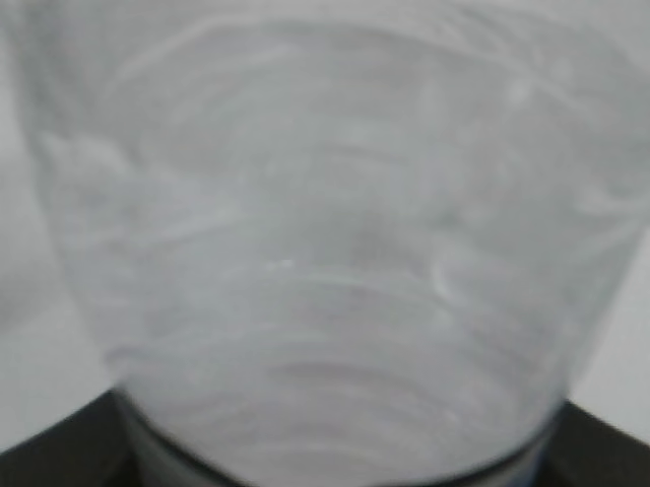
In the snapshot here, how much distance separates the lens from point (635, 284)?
32.0 cm

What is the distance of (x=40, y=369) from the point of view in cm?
24.2

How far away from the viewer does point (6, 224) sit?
31.0 centimetres

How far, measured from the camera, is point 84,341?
0.844 feet

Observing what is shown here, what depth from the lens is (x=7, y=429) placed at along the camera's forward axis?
21.7cm

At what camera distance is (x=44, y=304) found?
0.898ft

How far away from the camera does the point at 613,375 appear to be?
26.8 centimetres
